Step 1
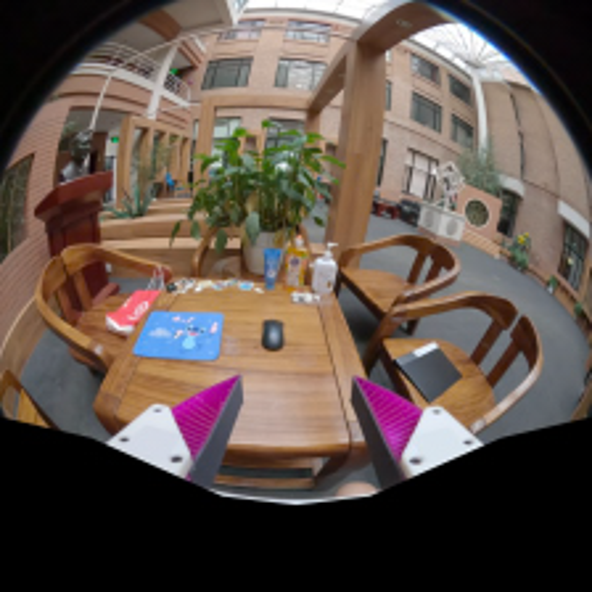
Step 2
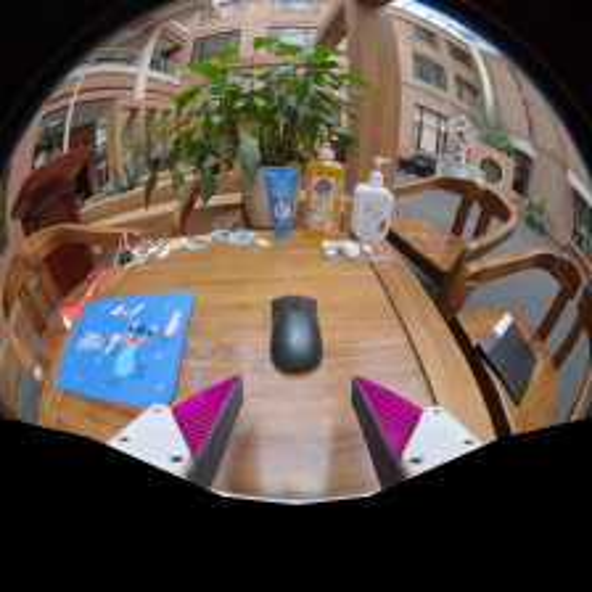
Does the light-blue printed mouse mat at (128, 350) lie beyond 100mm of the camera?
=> yes
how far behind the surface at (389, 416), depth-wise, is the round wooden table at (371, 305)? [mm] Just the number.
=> 245
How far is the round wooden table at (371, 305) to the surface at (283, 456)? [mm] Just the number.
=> 252
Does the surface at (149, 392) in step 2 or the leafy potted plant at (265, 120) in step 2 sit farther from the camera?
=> leafy potted plant at (265, 120) in step 2
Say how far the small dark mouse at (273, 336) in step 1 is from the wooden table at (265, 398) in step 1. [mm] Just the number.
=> 183
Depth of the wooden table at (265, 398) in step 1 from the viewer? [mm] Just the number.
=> 474
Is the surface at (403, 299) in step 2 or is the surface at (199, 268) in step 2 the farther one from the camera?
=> surface at (199, 268) in step 2
